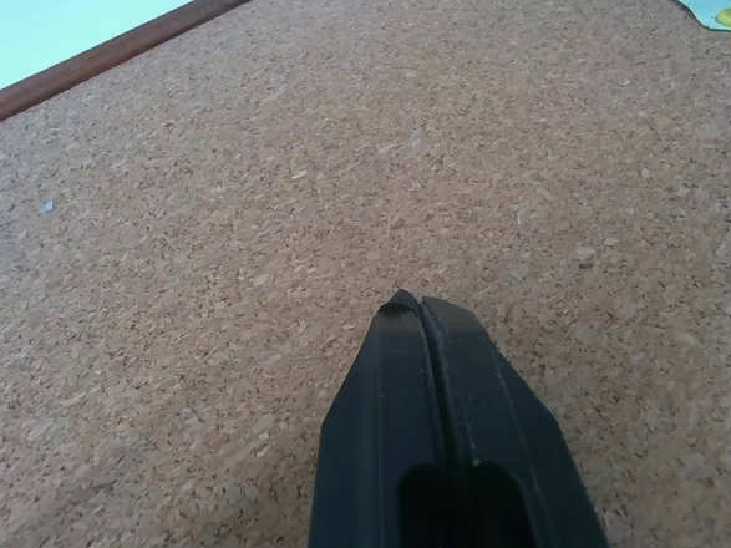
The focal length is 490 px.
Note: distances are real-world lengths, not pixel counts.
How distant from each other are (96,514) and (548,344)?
3.64 inches

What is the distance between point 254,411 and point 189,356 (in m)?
0.021

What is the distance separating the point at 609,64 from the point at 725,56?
3.2cm

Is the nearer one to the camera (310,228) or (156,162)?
(310,228)

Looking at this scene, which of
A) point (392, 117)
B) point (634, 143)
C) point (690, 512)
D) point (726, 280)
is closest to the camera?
point (690, 512)

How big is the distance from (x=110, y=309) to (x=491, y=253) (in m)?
0.092

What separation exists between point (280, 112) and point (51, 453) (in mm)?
110

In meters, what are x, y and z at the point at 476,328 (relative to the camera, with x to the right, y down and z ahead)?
(0.019, 0.010, 0.086)

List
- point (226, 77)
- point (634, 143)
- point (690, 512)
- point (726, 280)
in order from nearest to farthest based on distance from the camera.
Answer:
point (690, 512) → point (726, 280) → point (634, 143) → point (226, 77)

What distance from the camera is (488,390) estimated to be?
69 mm

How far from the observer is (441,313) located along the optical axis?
0.090 metres

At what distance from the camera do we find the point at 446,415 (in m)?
0.066

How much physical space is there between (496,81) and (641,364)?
0.095 metres

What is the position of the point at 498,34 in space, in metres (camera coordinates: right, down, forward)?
(0.045, -0.080, 0.161)

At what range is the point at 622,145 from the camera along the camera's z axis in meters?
0.124

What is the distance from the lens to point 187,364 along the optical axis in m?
0.108

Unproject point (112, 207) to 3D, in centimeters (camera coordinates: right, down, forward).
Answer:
(-7.2, -1.9, 14.2)

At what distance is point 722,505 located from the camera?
0.077 m

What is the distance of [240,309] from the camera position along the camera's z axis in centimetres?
11.4

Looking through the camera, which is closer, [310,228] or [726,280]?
[726,280]

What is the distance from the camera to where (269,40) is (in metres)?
0.183

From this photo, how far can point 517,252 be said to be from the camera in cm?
11.1

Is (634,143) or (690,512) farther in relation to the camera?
(634,143)
